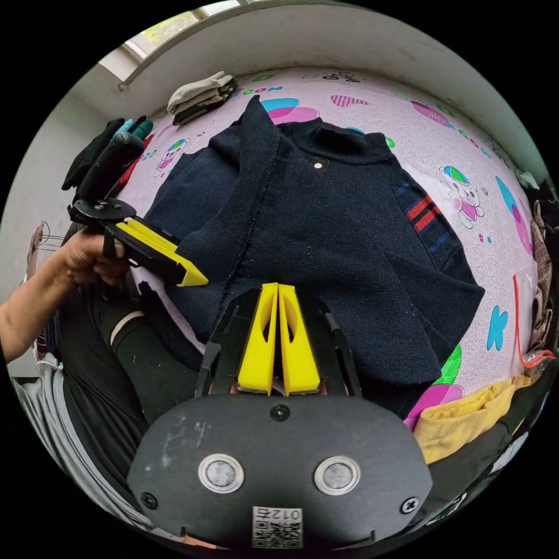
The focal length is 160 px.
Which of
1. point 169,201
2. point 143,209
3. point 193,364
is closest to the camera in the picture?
point 193,364

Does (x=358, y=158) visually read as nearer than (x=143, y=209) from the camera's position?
Yes

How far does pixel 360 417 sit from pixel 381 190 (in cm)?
28.3

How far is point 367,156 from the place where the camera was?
0.208 meters

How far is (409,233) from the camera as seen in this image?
0.189 meters

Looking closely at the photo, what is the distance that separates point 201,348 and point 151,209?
0.321 metres

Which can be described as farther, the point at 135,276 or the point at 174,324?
the point at 135,276

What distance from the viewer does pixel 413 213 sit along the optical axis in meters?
0.188

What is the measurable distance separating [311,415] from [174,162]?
590 millimetres

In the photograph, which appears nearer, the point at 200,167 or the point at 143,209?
the point at 200,167

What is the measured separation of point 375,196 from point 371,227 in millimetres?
60

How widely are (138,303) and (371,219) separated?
428mm

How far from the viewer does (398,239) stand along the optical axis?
18.9cm

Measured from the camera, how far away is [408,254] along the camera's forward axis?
183 millimetres

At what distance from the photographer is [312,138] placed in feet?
0.750

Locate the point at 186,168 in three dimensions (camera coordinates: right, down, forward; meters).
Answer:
(-0.217, -0.263, 0.281)

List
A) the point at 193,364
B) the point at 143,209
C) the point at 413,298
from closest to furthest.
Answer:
1. the point at 413,298
2. the point at 193,364
3. the point at 143,209

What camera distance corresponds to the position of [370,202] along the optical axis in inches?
8.01

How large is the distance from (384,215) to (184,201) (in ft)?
1.147

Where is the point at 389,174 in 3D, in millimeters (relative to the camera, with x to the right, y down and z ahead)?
(180, -181, 201)

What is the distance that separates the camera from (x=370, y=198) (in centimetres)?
20.5

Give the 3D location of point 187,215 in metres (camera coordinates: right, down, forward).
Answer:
(-0.170, -0.124, 0.253)

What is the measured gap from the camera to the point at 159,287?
271 millimetres
